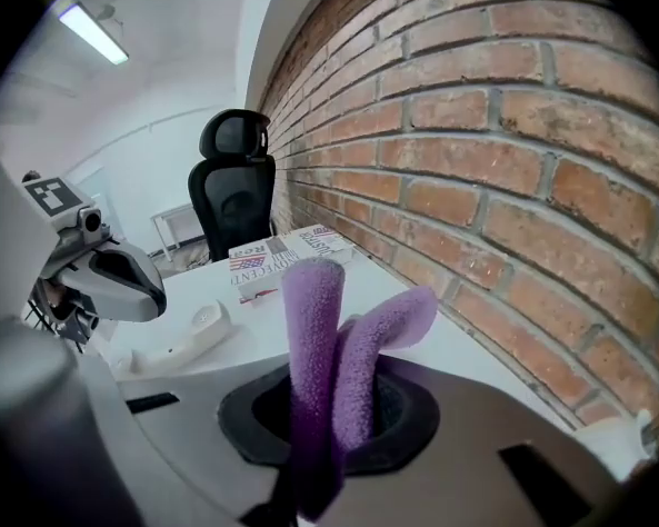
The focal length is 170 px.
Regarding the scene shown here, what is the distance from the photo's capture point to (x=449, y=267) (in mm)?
205

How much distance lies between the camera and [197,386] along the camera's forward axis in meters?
0.147

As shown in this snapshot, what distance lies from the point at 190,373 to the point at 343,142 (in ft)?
1.625

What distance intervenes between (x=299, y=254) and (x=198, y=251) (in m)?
3.312

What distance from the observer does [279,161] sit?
873 mm

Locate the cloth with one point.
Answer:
(329, 339)

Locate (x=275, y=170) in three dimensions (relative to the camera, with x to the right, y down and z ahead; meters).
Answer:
(-0.274, -0.465, 0.763)

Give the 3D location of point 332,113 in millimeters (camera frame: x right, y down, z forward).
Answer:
(6, -358, 326)

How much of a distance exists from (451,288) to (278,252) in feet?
1.050

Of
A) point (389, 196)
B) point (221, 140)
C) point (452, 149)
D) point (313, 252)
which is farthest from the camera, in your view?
point (221, 140)

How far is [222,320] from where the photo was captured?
19.1 cm

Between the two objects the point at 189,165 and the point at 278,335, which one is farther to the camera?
the point at 189,165

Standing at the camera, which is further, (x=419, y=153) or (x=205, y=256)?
(x=205, y=256)

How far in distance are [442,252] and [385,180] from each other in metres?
0.155

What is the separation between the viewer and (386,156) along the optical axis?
24.6 centimetres

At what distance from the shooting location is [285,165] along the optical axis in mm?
785

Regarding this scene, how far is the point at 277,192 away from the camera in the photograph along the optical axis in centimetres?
113.3

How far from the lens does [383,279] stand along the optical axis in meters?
0.307
